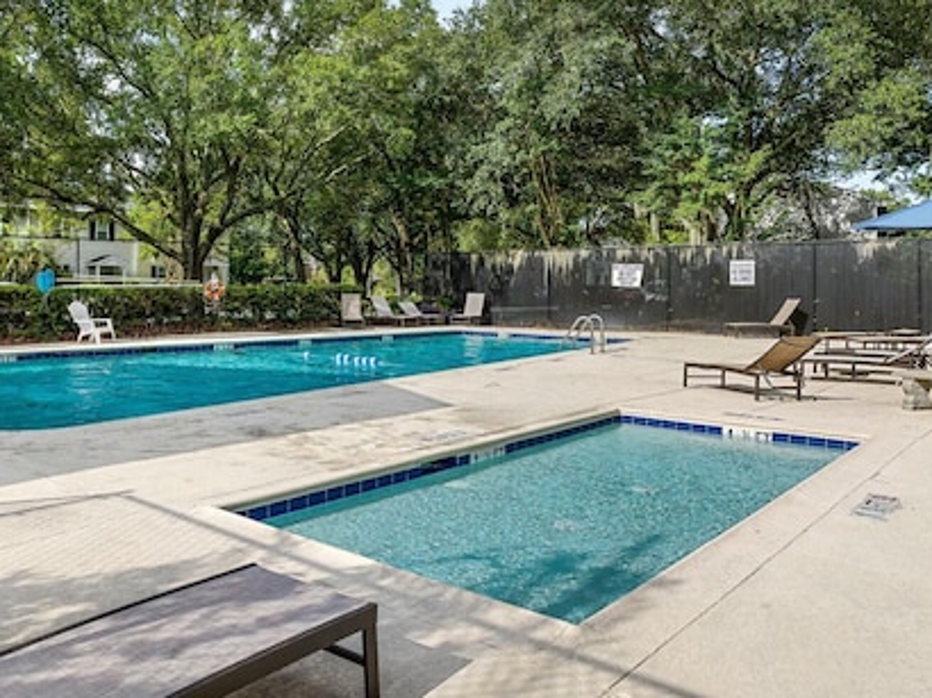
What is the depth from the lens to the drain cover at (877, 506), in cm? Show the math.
Opposite edges: (858, 504), (900, 509)
Real size parallel to the image plane ≈ 20.9 cm
Size in the image = √((900 - 858)² + (509 - 504)²) = 42 px
Focal length ≈ 790 px
Depth = focal length · real size / size in the image = 790 · 20.9 / 42 = 393.1 cm
